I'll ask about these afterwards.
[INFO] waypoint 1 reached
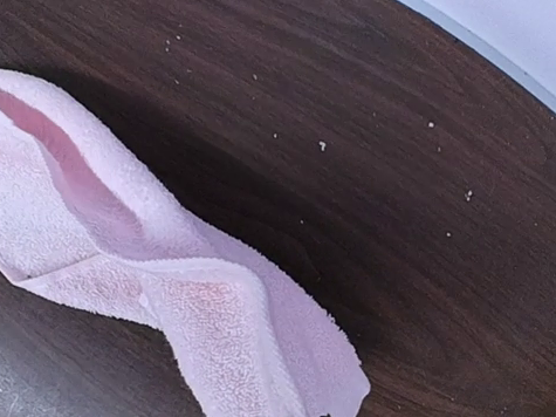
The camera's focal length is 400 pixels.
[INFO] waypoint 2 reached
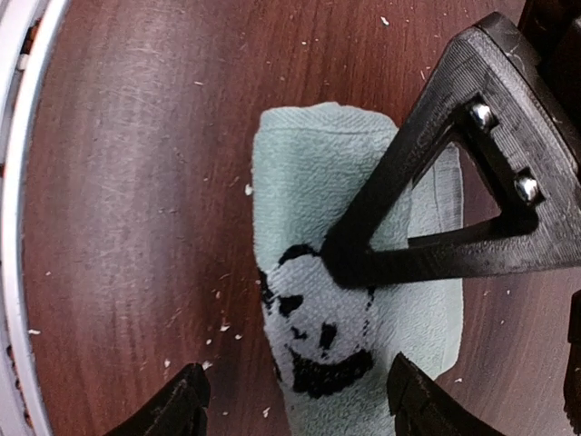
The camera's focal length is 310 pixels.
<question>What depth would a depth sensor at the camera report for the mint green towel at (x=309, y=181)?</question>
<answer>Close to 10.2 centimetres.</answer>
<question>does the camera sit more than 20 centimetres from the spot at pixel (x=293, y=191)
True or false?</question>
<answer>False.</answer>
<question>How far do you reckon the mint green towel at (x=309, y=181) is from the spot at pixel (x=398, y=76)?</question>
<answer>Roughly 8.0 centimetres.</answer>
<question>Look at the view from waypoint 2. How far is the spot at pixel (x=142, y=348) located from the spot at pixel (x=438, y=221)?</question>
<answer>Approximately 15.1 centimetres.</answer>
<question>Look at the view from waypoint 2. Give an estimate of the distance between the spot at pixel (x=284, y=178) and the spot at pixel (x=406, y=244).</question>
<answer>Approximately 4.7 centimetres.</answer>
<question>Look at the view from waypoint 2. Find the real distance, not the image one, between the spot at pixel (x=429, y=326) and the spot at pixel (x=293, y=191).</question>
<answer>They're about 9.3 centimetres apart.</answer>
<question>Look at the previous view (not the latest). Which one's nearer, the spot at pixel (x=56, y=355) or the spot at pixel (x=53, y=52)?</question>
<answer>Should be the spot at pixel (x=56, y=355).</answer>
